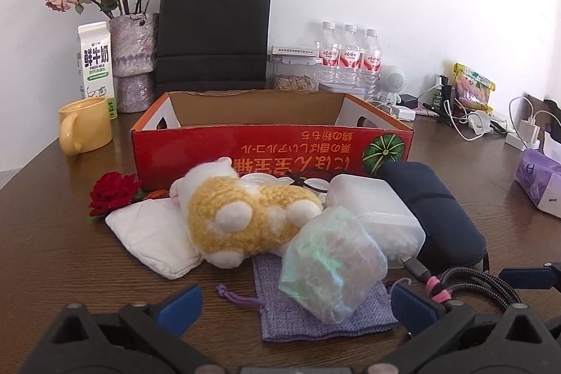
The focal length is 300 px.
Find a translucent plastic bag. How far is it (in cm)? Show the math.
Pixel: (333, 263)
Opposite edges: (299, 303), (364, 229)
Size in the image = √((364 − 299)² + (303 − 229)²) = 98 px
Real size ≈ 5.4 cm
Depth = focal length × real size ÷ size in the image = 300 × 5.4 ÷ 98 = 16.5 cm
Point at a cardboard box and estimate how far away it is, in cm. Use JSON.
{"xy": [275, 133], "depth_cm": 29.8}
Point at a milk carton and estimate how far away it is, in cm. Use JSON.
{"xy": [95, 54], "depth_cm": 45.2}
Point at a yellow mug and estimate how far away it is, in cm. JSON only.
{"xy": [86, 126], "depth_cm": 36.8}
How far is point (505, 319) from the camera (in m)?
0.073
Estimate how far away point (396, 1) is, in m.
0.660
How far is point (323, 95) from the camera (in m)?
0.509
